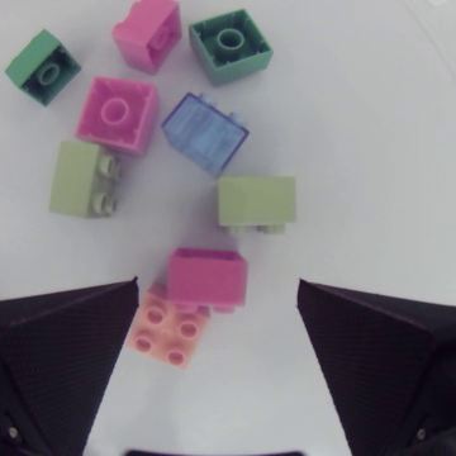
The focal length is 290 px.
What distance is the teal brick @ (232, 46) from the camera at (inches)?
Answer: 5.2
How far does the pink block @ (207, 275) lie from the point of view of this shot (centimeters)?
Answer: 11.1
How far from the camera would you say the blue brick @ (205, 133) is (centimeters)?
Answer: 11.4
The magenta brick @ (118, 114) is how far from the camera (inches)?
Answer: 4.9
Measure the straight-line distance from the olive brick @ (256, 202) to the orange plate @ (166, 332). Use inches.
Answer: 2.8
